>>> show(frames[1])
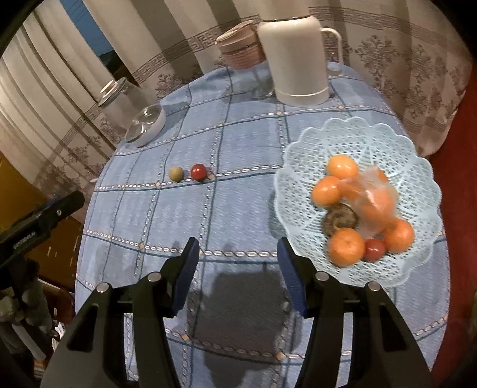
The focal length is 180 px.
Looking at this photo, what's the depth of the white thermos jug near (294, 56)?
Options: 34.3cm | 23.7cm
23.7cm
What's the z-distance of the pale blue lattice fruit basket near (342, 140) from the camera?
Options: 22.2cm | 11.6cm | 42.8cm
22.2cm
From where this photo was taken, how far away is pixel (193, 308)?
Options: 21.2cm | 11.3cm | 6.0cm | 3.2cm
21.2cm
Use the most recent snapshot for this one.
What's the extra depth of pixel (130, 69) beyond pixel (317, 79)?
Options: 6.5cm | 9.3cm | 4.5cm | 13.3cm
13.3cm
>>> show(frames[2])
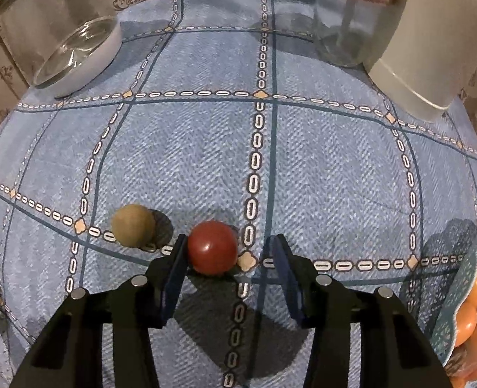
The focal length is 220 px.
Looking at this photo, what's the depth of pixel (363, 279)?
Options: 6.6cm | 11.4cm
11.4cm
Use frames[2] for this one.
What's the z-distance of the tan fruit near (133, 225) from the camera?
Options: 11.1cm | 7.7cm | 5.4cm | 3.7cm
11.1cm
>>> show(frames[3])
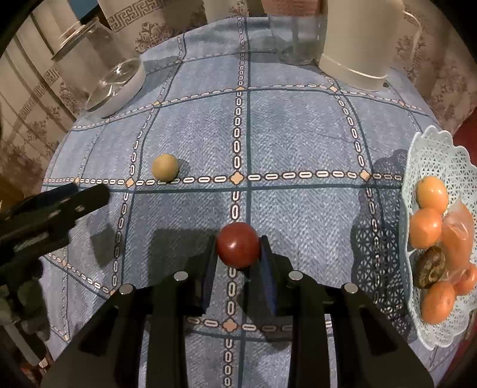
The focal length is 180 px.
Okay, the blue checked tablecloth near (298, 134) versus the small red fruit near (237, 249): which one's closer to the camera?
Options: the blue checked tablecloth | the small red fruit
the small red fruit
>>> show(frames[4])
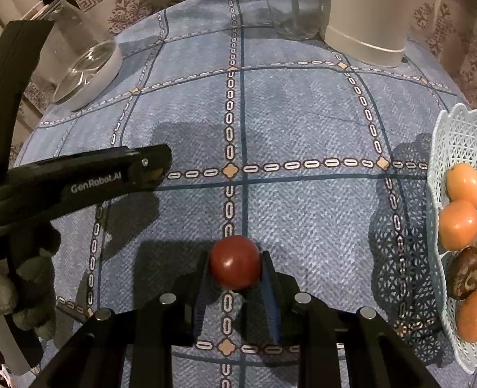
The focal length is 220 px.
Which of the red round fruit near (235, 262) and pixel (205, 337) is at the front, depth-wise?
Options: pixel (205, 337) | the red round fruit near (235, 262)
the red round fruit near (235, 262)
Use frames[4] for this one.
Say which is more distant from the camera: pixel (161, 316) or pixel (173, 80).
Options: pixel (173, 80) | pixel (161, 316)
pixel (173, 80)
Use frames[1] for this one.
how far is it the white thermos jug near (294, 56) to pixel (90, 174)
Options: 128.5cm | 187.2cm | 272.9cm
128.5cm
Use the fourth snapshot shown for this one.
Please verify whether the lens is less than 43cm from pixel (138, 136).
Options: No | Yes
Yes
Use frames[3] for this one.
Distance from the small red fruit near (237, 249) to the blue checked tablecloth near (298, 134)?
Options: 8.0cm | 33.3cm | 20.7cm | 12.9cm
12.9cm
